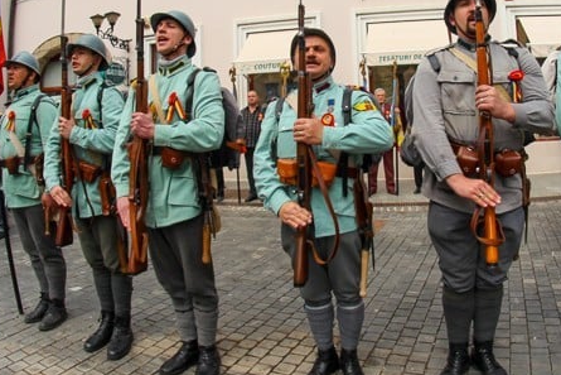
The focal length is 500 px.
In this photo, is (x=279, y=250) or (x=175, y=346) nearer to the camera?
(x=175, y=346)

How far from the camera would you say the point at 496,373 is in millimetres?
3054

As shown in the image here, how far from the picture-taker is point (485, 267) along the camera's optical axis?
296 centimetres

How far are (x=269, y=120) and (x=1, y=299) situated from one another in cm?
369

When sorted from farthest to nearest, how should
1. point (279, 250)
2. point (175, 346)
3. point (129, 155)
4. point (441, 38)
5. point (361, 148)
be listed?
point (441, 38)
point (279, 250)
point (175, 346)
point (129, 155)
point (361, 148)

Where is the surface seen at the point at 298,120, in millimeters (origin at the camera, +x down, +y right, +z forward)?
(-382, 104, 2769)

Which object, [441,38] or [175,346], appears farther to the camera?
[441,38]

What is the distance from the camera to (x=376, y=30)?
12.3 meters

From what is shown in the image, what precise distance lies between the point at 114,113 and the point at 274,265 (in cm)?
277

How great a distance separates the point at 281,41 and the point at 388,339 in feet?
33.7

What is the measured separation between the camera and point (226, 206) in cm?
1042

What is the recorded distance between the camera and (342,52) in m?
12.5

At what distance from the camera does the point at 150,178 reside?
332cm

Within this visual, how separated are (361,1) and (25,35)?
1143 centimetres

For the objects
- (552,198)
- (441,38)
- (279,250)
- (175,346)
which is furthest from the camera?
(441,38)

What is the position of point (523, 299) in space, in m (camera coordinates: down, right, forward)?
(0.92, 2.07, 4.34)

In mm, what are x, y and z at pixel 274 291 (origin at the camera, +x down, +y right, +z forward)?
(954, -44, 5036)

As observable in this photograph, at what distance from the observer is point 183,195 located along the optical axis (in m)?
3.23

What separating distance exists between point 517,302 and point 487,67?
242cm

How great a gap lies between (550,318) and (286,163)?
2.53 m

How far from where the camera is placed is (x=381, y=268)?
549 cm

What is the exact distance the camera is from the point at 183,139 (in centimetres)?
306

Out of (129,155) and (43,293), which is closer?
(129,155)
